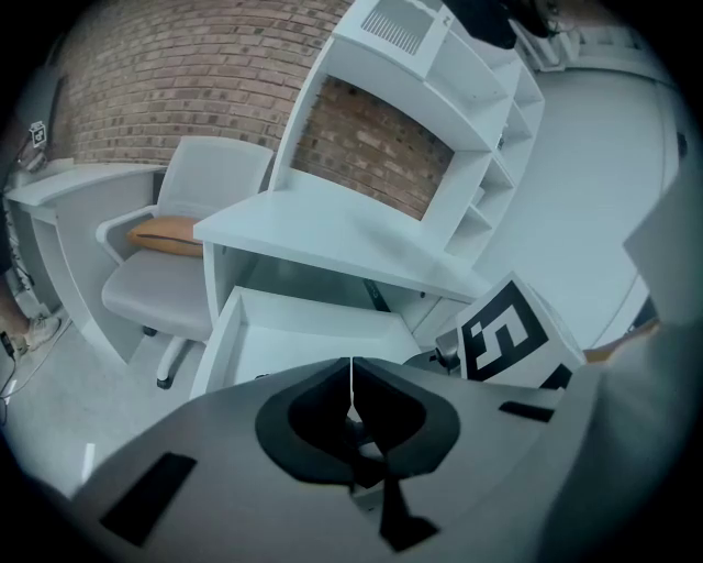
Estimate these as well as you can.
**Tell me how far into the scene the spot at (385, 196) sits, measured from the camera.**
approx. 0.803 m

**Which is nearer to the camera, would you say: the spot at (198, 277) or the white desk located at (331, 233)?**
the white desk located at (331, 233)

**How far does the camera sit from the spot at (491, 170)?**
approx. 0.569 m

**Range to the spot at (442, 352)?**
approx. 0.108 m

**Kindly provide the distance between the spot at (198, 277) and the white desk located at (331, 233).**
approx. 0.510 m

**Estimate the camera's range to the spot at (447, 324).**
approx. 0.343 m

